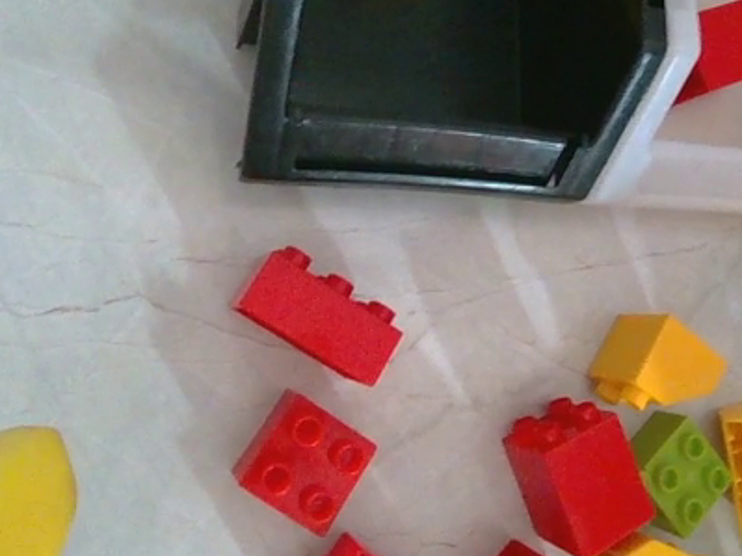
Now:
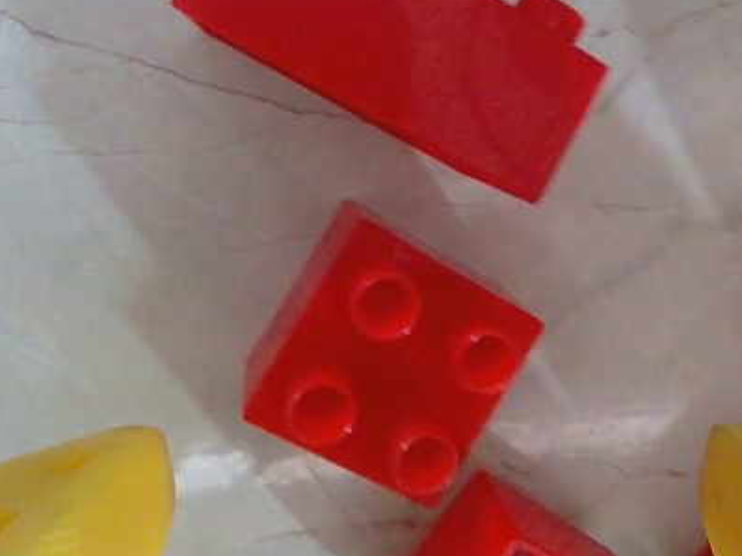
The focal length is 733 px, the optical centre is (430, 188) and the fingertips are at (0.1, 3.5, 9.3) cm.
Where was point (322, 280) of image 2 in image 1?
[279, 421]
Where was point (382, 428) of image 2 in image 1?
[303, 490]
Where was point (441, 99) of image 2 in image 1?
[333, 343]
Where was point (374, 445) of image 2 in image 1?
[298, 498]
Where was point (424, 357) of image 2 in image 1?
[324, 456]
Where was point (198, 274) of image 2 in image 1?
[214, 422]
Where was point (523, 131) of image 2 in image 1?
[367, 357]
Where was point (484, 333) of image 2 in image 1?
[349, 446]
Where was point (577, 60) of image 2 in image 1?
[390, 329]
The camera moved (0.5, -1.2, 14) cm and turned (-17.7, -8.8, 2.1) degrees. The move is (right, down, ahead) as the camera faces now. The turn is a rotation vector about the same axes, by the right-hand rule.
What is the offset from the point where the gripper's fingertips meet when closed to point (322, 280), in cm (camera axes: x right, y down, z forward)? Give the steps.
Match in image 1: (279, 421)
Lens distortion: small
With the camera's turn undone = (279, 421) rotated by (17.7, 8.8, -2.1) degrees = (403, 188)
Disparity in y = 188 - 280 = -92 px
Pixels from centre = 188 - 188 = 0 px
Depth = (focal length * move down - pixels from centre * move ahead) / disparity = (733 * (-1.2) - 0 * 14) / (-92) = (-879.6 - 0) / (-92) = -879.6 / (-92) = 9.6 cm
Right of the camera = (x - centre x) * depth / focal length = (322 - 430) * 9.6 / 733 = -1.4 cm
Down from the camera = (y - centre y) * depth / focal length = (280 - 188) * 9.6 / 733 = 1.2 cm
From the fingertips = (right, down, depth) - fingertips = (-1.4, 1.2, 9.6) - (0.1, 3.5, 9.3) = (-1.5, -2.3, 0.3) cm
If I closed now, would that point be between the fingertips? no
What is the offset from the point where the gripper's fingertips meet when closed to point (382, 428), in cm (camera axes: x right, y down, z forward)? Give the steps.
Match in image 1: (303, 490)
Lens distortion: small
With the camera's turn undone = (303, 490) rotated by (17.7, 8.8, -2.1) degrees = (429, 248)
Disparity in y = 248 - 428 = -180 px
Pixels from centre = 248 - 188 = 60 px
Depth = (focal length * move down - pixels from centre * move ahead) / disparity = (733 * (-1.2) - 60 * 14) / (-180) = (-879.6 - 840) / (-180) = -1719.6 / (-180) = 9.6 cm
Right of the camera = (x - centre x) * depth / focal length = (382 - 430) * 9.6 / 733 = -0.6 cm
Down from the camera = (y - centre y) * depth / focal length = (428 - 188) * 9.6 / 733 = 3.1 cm
From the fingertips = (right, down, depth) - fingertips = (-0.6, 3.1, 9.6) - (0.1, 3.5, 9.3) = (-0.7, -0.4, 0.3) cm
If I closed now, would that point be between the fingertips? yes
